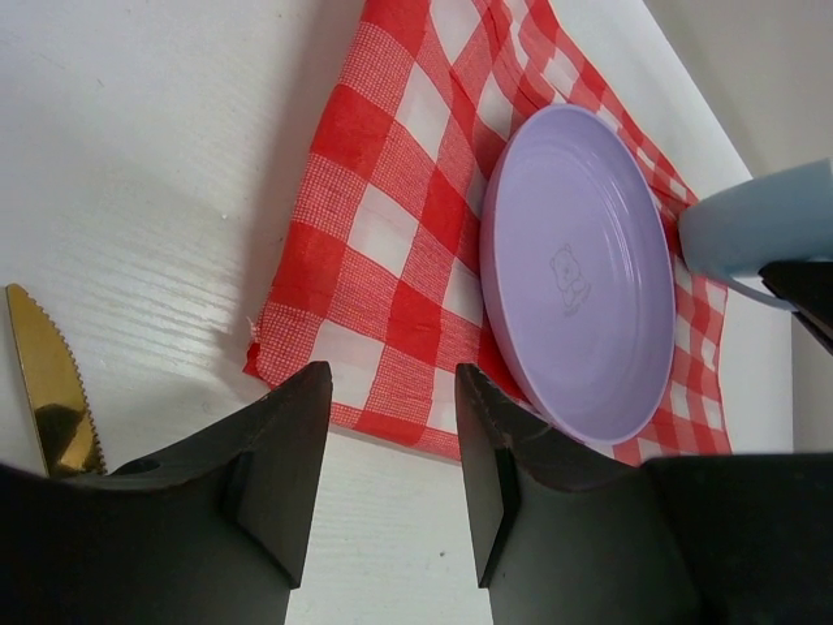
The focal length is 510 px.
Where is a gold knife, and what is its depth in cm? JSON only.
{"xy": [46, 378], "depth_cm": 14.5}
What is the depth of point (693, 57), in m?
0.523
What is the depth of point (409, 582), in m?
0.226
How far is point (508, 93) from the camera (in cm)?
28.9
